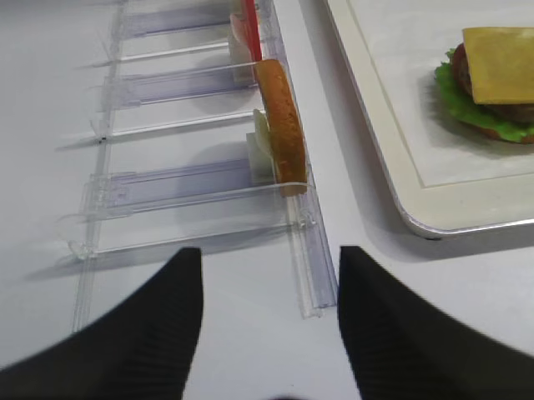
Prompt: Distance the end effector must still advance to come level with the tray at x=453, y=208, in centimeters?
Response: 17.6

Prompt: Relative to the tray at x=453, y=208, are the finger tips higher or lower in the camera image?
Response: Lower

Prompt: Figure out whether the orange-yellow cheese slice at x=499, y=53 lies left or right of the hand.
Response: right

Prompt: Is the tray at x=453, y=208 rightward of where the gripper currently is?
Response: Yes

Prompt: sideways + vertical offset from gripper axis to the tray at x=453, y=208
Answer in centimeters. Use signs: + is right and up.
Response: [14.0, -6.2]

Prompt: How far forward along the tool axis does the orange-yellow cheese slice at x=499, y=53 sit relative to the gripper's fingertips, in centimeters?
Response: 24.4

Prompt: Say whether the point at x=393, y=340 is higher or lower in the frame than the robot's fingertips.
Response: Lower

